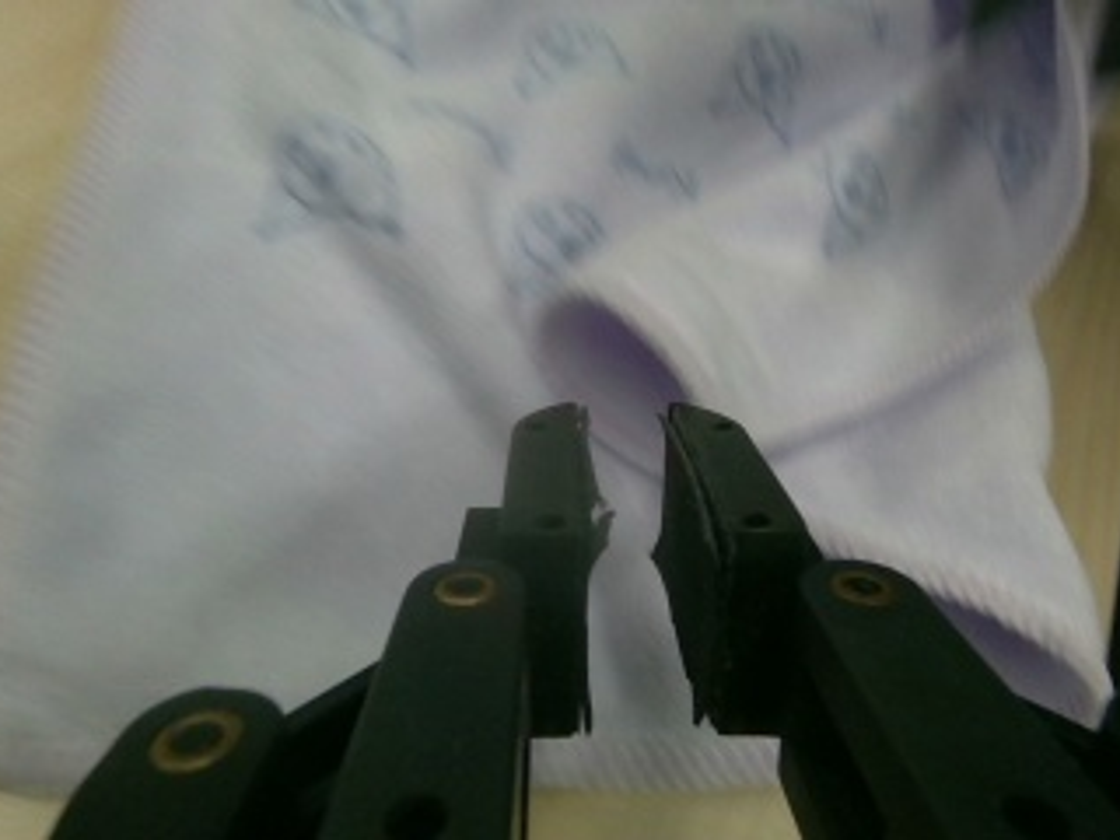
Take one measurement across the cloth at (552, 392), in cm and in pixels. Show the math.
Actual span ~ 20.5 cm
Endpoints: (7, 396), (1043, 390)
Span in pixels = sqrt((1043 - 7)**2 + (396 - 390)**2) = 1036 px
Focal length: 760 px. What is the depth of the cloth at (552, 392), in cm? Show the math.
Depth = focal length * actual span / span in pixels = 760 * 20.5 / 1036 = 15.0 cm
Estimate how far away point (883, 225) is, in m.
0.185
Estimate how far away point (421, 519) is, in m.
0.119
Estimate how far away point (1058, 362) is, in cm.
21.9
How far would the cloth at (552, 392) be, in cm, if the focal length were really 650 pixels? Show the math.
Depth = focal length * actual span / span in pixels = 650 * 20.5 / 1036 = 12.9 cm
